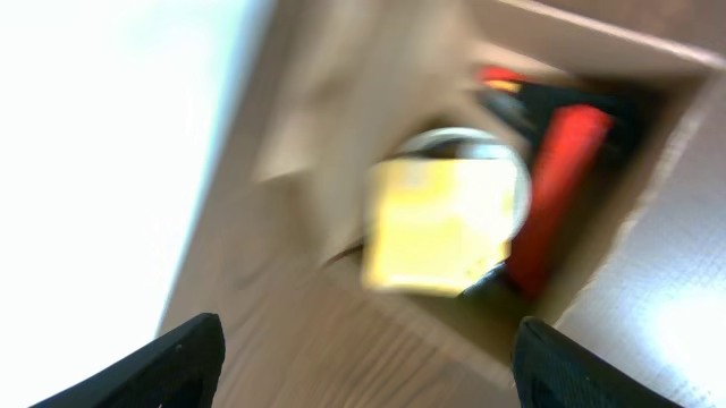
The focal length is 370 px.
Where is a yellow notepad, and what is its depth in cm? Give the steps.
Pixel: (442, 204)
Opposite edges: (372, 218), (510, 231)
Span in pixels = sqrt((510 - 372)^2 + (231 - 218)^2) = 139 px
True span ≈ 8.2 cm
Depth = focal length * true span / span in pixels = 370 * 8.2 / 139 = 21.8 cm
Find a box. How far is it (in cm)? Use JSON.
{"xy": [432, 39], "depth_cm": 30.7}
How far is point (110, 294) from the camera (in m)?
0.431
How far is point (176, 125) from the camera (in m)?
0.389
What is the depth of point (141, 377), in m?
0.064
